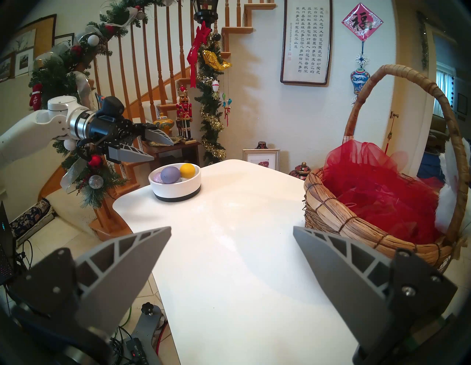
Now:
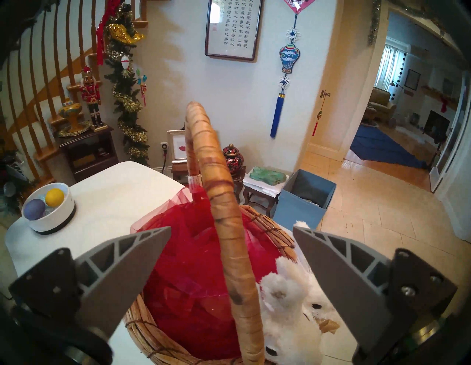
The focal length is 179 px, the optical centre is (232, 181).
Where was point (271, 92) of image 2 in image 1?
[343, 113]
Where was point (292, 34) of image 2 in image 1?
[361, 59]
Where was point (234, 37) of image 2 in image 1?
[307, 65]
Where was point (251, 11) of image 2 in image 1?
[322, 41]
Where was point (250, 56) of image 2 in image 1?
[323, 81]
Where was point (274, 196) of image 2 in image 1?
hidden
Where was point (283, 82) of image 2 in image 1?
[356, 102]
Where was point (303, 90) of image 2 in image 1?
[375, 109]
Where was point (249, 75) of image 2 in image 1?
[322, 98]
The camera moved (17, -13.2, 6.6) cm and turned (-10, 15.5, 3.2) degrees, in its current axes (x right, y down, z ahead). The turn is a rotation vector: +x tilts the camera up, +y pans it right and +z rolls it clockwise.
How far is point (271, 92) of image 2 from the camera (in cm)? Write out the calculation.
Same point in image 1: (343, 113)
Lens distortion: too large to triangulate
Estimated depth ≈ 123.0 cm
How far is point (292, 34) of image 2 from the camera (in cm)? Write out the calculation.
Same point in image 1: (361, 59)
Lens distortion: too large to triangulate
Estimated depth ≈ 97.7 cm
